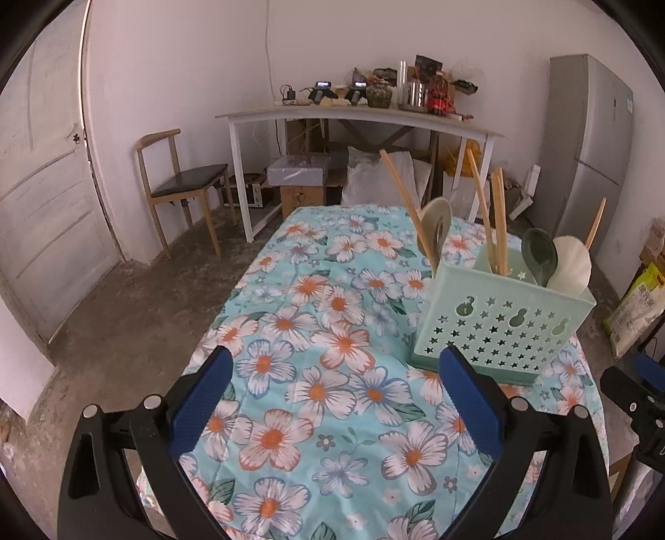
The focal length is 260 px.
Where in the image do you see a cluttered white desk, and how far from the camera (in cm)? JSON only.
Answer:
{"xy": [362, 116], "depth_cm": 80.0}

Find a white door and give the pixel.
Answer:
[46, 200]

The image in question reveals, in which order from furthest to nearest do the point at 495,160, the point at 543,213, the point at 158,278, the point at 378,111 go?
the point at 495,160 → the point at 543,213 → the point at 158,278 → the point at 378,111

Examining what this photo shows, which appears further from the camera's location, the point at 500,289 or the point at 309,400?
the point at 309,400

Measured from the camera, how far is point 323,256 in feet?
1.329

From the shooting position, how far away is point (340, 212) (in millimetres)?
509

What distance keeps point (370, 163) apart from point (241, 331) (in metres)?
1.335

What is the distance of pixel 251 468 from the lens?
17.5cm

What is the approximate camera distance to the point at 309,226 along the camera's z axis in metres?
0.493

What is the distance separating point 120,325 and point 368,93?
1.602 m

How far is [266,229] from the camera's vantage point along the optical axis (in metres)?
1.463

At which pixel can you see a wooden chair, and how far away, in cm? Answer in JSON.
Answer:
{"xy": [179, 187], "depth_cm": 102.4}

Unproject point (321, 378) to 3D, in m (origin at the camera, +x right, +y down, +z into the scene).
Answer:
(-0.012, 0.100, 0.246)

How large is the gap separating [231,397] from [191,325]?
0.828 meters

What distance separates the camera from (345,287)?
0.339 metres

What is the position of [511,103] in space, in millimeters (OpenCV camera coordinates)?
(1429, -1409, 1290)

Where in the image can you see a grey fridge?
(586, 154)

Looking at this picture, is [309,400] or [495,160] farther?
[495,160]

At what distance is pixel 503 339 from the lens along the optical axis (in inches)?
8.26

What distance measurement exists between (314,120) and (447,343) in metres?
1.809

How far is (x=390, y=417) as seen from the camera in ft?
0.706
